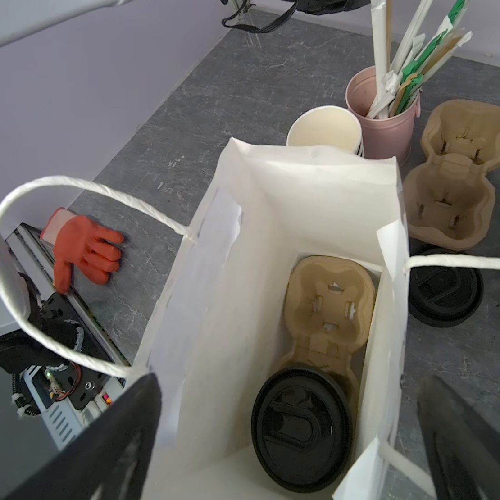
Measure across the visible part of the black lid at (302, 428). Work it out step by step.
Physical span ≈ 8.7 cm
Endpoints: (252, 441), (351, 417)
Span in the image = √((351 - 252)² + (441 - 417)²) = 102 px
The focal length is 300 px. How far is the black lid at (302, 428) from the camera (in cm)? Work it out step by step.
Depth = focal length × physical span / span in the image = 300 × 8.7 / 102 = 25.6 cm
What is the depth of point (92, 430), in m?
0.07
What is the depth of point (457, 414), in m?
0.07
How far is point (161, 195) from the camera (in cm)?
58.5
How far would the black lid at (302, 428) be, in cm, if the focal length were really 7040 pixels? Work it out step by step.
Depth = focal length × physical span / span in the image = 7040 × 8.7 / 102 = 600.5 cm
